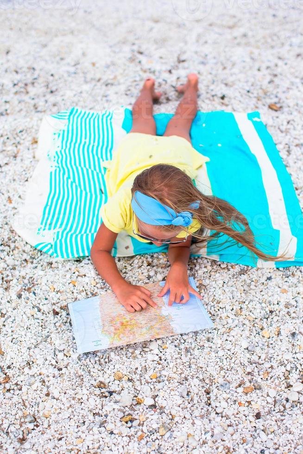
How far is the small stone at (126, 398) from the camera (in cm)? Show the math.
Endpoints: (124, 391), (124, 406)
True size ≈ 8.2 cm
Size in pixels = 406 - 391 = 15 px
Focal length ≈ 380 px
Distance from the camera = focal length × true size / size in pixels = 380 × 8.2 / 15 = 207.7 cm
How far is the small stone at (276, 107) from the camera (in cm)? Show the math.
Endpoints: (268, 104), (280, 110)
True size ≈ 13.5 cm
Size in pixels = √((280 - 268)² + (110 - 104)²) = 13 px
Distance from the camera = focal length × true size / size in pixels = 380 × 13.5 / 13 = 394.6 cm
